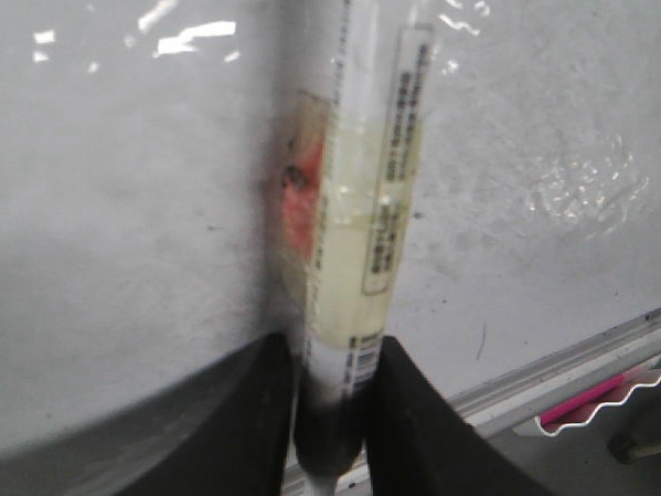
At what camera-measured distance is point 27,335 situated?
95 mm

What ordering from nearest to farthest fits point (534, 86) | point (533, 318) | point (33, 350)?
point (33, 350) < point (534, 86) < point (533, 318)

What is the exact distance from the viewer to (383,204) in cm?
8.6

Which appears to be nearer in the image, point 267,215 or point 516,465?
point 516,465

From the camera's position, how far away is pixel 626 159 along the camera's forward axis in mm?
168

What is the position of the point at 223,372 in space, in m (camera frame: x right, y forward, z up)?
(-0.018, 0.094, -0.021)

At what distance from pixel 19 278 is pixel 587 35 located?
138 mm

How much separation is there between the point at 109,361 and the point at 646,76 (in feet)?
0.52

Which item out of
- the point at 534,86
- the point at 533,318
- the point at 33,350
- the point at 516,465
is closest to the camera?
the point at 516,465

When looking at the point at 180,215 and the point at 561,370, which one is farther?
the point at 561,370

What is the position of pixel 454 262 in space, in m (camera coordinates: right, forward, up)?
(0.033, 0.145, -0.004)

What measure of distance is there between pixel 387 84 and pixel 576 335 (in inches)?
5.90

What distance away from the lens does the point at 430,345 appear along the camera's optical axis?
0.15 m

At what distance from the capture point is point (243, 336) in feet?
0.39

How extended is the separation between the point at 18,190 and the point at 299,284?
5.1 centimetres

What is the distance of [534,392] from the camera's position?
0.613ft

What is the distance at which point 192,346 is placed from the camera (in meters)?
0.11

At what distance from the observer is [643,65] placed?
0.504ft

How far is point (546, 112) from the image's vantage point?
14.0cm

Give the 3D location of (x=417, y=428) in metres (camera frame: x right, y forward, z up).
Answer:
(0.014, 0.088, -0.028)

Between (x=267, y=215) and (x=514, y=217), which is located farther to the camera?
(x=514, y=217)

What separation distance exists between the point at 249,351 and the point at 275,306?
19mm

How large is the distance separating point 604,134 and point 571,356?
80 mm
